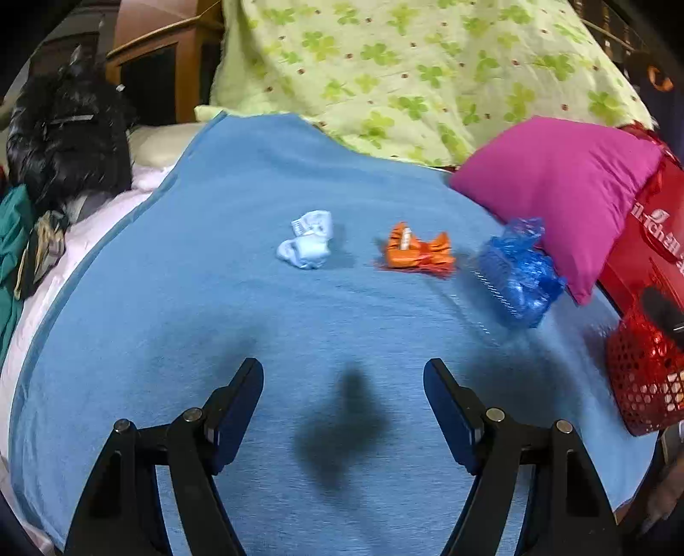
(1) Tell me how far into the scene the surface at (182, 184) sits, measured from the camera. (Unit: metres) No need to be exact.
Solution: 0.37 m, roughly.
(2) Can you see whether the surface at (142, 365) or the surface at (278, 466) is farther from the camera?
Solution: The surface at (142, 365) lies farther out.
(3) Can you tell how far the surface at (281, 434) is from the camera in metres? No need to be exact.
Solution: Maybe 0.14 m.
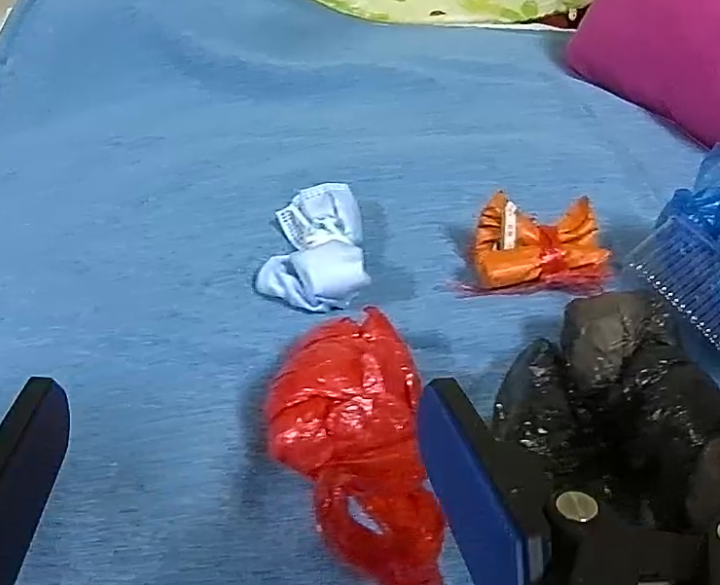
(4) Tell me how far into the scene the surface at (85, 310) sits, measured from the camera. (Unit: metres) No need to be exact.
Solution: 0.27 m, roughly.
(5) Can you see whether the surface at (1, 500) or the surface at (224, 582) is farther from the camera?
Solution: The surface at (224, 582) lies farther out.
(6) Can you tell how far the surface at (18, 480) is from the camera in metres? No need to be exact.
Solution: Maybe 0.08 m.
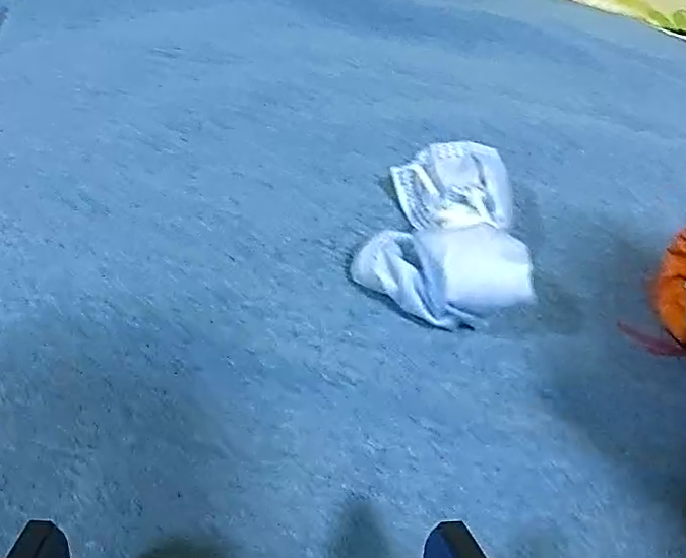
(7) Tell me how far into the scene the surface at (364, 71) sits, measured from the camera. (Unit: metres) No need to be exact.
Solution: 0.32 m, roughly.
(8) Can you see whether the surface at (151, 496) or the surface at (610, 165) is farther from the camera?
Solution: The surface at (610, 165) lies farther out.
(9) Can you tell how far the surface at (459, 15) is from the camera in metres? No need to be exact.
Solution: Maybe 0.39 m.
